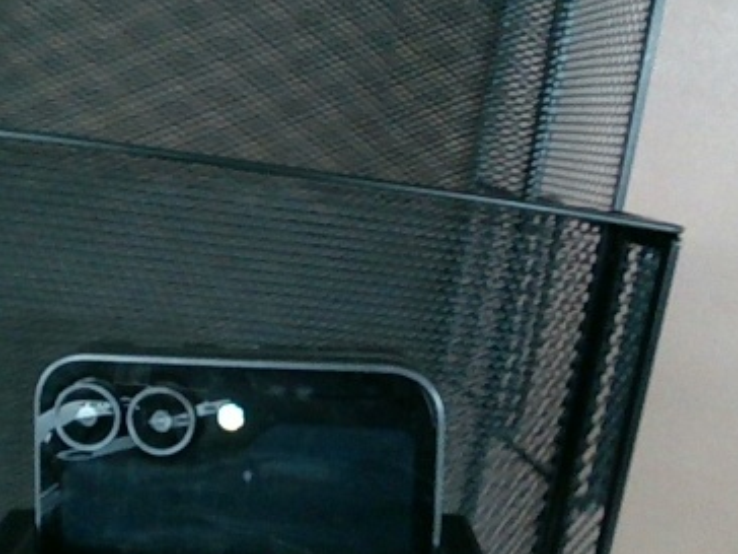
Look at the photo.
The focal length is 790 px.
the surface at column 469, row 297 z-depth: 35 cm
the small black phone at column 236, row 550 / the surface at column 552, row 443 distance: 14 cm
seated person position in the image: no seated person visible
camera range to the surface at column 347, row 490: 14 cm
